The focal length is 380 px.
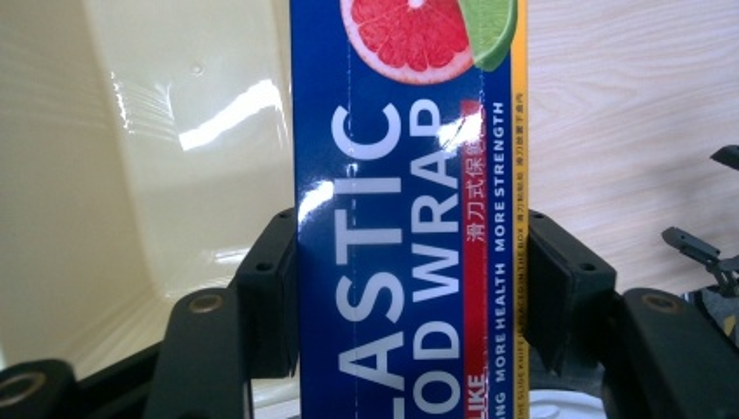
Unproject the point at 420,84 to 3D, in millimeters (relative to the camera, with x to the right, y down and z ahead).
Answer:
(11, -27, 81)

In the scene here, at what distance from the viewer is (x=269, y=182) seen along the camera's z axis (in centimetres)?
32.4

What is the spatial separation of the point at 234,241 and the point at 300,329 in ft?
0.862

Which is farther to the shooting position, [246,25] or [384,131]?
[246,25]

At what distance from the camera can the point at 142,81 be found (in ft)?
0.966

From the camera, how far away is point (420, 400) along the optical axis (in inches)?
3.28

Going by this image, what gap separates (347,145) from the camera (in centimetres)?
8.2

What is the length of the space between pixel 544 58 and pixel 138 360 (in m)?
0.406

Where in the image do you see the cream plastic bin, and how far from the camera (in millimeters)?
(131,175), 300 millimeters

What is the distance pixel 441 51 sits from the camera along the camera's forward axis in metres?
0.080

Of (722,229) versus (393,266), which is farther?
(722,229)

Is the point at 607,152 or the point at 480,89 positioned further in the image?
the point at 607,152

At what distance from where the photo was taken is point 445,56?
0.264 ft

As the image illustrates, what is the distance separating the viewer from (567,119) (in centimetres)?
38.1

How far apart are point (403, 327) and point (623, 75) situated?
1.405ft

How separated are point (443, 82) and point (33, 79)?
0.256m

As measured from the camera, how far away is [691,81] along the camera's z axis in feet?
1.328

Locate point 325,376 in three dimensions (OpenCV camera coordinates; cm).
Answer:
(-1.0, 3.7, 8.3)
